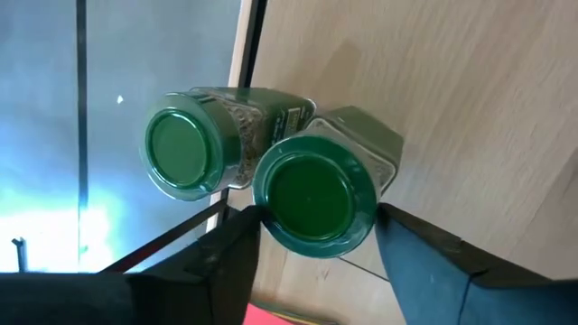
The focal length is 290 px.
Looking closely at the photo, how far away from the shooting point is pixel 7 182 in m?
2.029

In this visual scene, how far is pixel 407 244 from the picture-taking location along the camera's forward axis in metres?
0.080

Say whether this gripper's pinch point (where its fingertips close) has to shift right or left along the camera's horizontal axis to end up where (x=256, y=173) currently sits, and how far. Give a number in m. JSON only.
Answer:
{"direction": "left", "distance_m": 0.022}

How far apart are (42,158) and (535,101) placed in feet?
7.592

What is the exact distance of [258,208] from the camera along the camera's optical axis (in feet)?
0.325

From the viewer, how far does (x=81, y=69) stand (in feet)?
4.736

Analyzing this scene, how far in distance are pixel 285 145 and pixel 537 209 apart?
159mm

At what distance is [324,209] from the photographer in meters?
0.091

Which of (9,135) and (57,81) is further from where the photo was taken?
(9,135)

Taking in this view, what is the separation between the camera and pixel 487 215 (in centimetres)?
17.2

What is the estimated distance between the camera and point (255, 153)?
0.127 m

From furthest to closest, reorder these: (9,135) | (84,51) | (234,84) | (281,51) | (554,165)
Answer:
(9,135), (84,51), (234,84), (281,51), (554,165)

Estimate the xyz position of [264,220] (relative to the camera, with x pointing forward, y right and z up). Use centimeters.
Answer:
(9.8, -0.9, -1.9)

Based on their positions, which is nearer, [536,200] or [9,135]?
[536,200]

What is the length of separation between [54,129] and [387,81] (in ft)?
6.725

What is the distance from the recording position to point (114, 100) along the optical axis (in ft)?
4.599

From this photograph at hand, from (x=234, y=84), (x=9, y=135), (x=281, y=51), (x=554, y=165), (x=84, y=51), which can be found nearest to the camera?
(x=554, y=165)

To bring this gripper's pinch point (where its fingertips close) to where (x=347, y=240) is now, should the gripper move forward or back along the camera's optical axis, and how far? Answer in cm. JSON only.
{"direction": "back", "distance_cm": 1.8}

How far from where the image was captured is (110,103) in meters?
1.416

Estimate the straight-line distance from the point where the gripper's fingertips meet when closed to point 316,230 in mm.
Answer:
17

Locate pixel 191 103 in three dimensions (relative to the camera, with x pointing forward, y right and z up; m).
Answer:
(0.104, -0.035, 0.022)

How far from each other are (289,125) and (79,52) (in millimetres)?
1733

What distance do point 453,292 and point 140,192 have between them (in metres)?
1.622

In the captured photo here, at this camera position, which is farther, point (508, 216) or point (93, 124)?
point (93, 124)

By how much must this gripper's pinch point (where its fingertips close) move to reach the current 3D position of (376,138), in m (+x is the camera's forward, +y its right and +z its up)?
(0.058, 0.039, 0.034)

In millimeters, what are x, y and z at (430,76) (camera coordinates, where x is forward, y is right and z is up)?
(167, 80, 51)

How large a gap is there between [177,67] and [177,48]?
0.243ft
